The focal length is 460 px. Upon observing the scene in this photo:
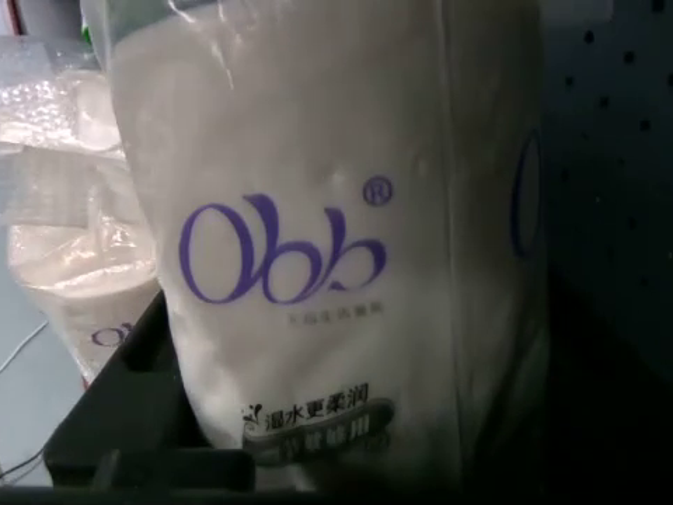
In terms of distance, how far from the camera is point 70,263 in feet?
0.55

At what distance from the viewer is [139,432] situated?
0.08m

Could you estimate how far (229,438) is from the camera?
0.08 metres

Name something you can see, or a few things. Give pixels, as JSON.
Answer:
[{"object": "pack", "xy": [324, 211]}]

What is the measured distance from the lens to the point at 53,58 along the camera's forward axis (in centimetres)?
22.9

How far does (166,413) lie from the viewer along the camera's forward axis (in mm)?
80

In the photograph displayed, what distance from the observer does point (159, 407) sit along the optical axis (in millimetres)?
81

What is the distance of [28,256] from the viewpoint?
170mm
